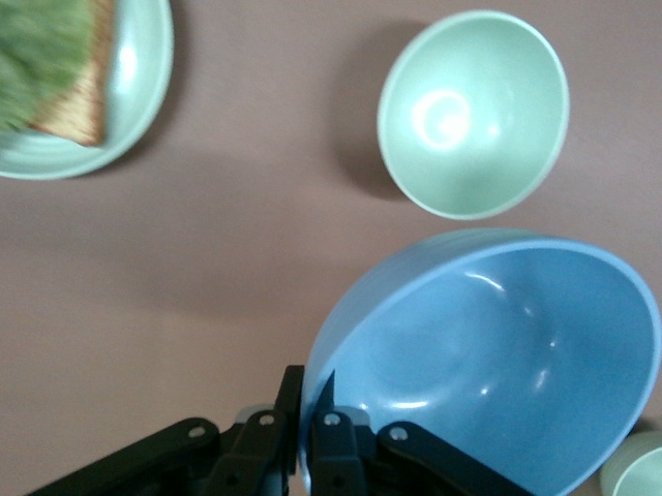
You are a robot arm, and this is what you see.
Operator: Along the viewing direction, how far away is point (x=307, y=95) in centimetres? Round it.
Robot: Looks like 30cm.
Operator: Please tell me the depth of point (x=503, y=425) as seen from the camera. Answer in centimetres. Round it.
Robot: 19cm, roughly.
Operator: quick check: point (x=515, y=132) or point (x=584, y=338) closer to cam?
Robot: Closer: point (x=584, y=338)
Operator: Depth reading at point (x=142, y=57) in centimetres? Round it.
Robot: Around 27cm.
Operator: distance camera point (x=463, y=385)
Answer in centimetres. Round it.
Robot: Its depth is about 20cm.
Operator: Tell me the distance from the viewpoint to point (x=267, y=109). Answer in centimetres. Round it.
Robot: 30cm from the camera.
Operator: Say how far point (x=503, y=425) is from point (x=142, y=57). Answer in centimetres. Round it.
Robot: Approximately 32cm.
